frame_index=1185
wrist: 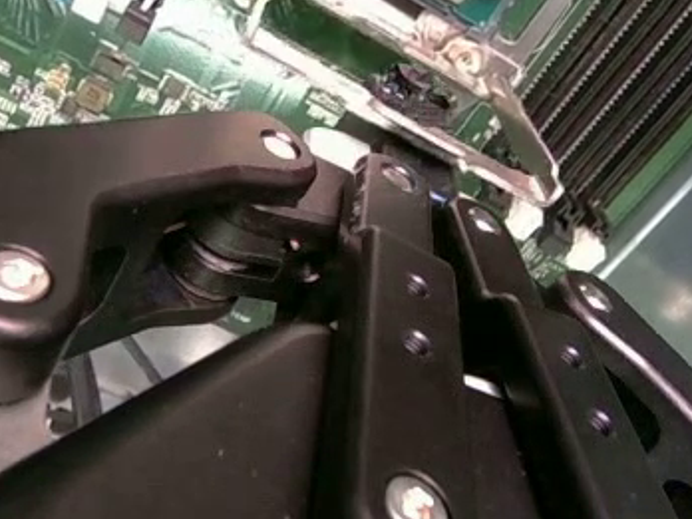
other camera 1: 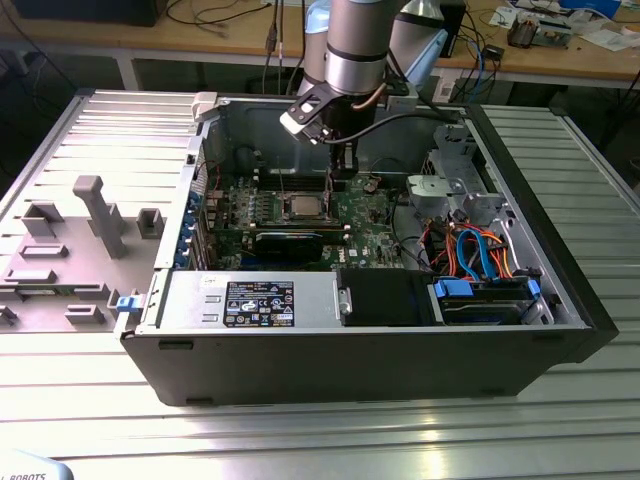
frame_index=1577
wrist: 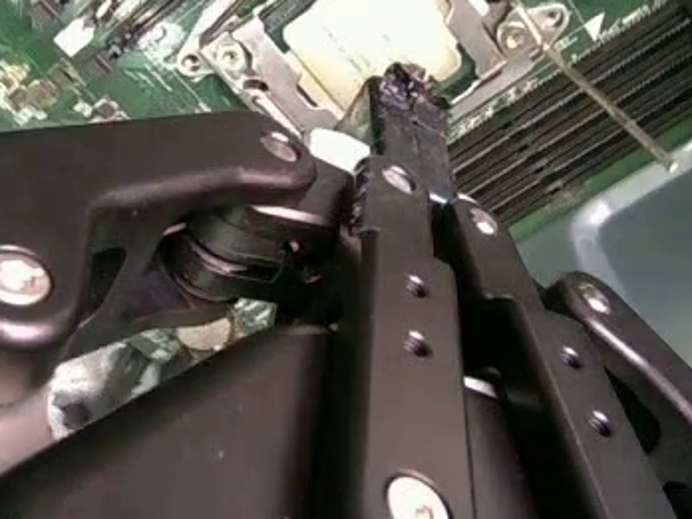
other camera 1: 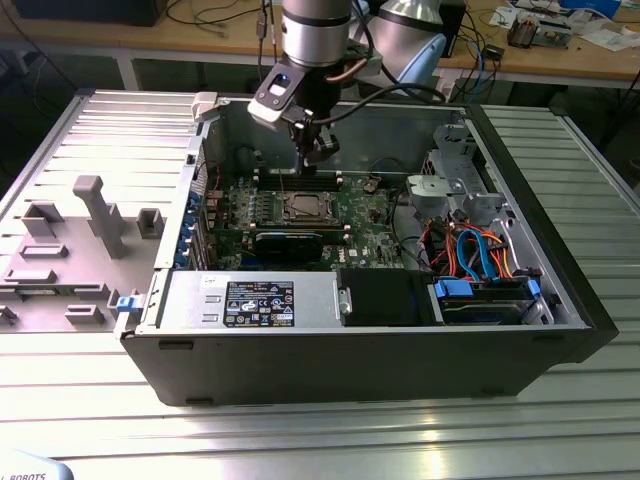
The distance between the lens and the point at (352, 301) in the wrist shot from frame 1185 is 9 cm.
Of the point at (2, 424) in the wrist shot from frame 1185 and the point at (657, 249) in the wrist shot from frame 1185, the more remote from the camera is the point at (657, 249) in the wrist shot from frame 1185.
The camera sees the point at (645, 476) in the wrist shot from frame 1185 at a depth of 8 cm.
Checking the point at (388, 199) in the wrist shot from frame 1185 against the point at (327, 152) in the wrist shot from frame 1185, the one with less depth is the point at (388, 199) in the wrist shot from frame 1185.
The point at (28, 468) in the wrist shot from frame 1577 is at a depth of 6 cm.
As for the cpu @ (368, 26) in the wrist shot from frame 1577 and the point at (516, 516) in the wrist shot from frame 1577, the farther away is the cpu @ (368, 26) in the wrist shot from frame 1577.
